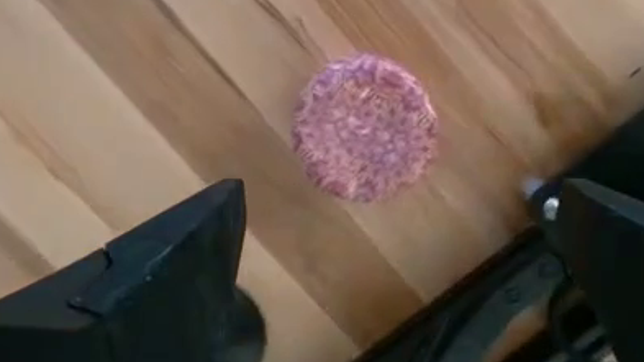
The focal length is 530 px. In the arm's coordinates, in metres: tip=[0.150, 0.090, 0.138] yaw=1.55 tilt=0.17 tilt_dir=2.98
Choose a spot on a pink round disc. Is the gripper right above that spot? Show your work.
Pink round disc: at (366, 128)
Spot straight below the gripper: (382, 97)
Gap right in the image ≈ -0.007 m
Gap up in the image ≈ -0.014 m
Image right, in the arm's axes = (cos(yaw), sin(yaw)) = (cos(1.55), sin(1.55)) = (0.021, 1.000)
Image up, in the arm's axes = (-sin(yaw), cos(yaw)) = (-1.000, 0.021)
Move = gap right · image right + gap up · image up = -0.007 · (0.021, 1.000) + (-0.014) · (-1.000, 0.021) = (0.014, -0.007) m
Goal = tip + move = (0.150, 0.090) + (0.014, -0.007) = (0.164, 0.083) m
Distance to move = √(0.014² + (-0.007)²) = 0.016 m
Lined up (within 0.02 m)? 0.016 < 0.02, so yes
